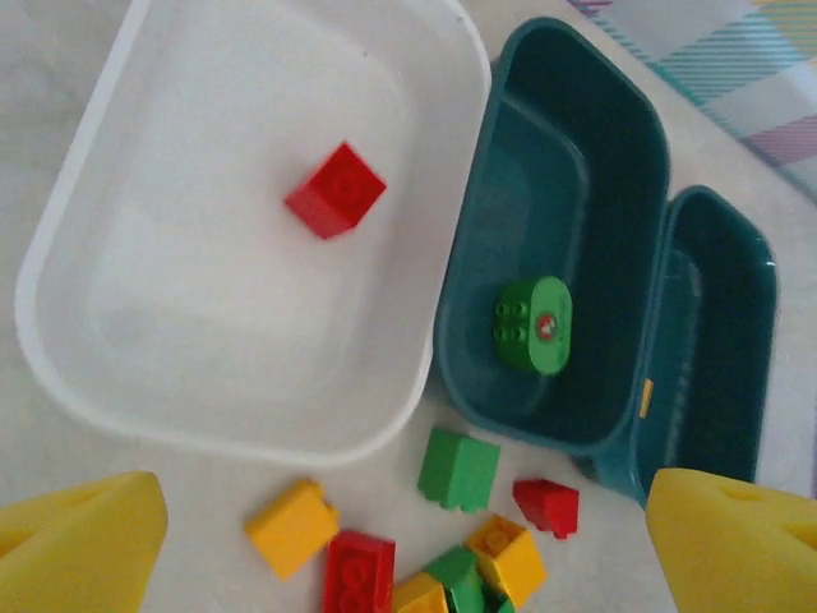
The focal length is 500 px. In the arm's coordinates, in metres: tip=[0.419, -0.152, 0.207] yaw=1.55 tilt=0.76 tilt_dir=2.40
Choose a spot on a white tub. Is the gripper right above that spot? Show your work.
White tub: at (255, 442)
Spot straight below the gripper: (220, 416)
Error right in the image: about 0.009 m
Error up in the image: about -0.009 m
Image right, in the arm's axes = (cos(yaw), sin(yaw)) = (cos(1.55), sin(1.55)) = (0.021, 1.000)
Image up, in the arm's axes = (-sin(yaw), cos(yaw)) = (-1.000, 0.021)
Move = error right * image right + error up * image up = 0.009 * (0.021, 1.000) + (-0.009) * (-1.000, 0.021) = (0.009, 0.009) m
Target = tip + move = (0.419, -0.152) + (0.009, 0.009) = (0.428, -0.143) m
Length of the move = sqrt(0.009^2 + 0.009^2) = 0.013 m
Lined up (within 0.02 m)? 0.013 < 0.02, so yes
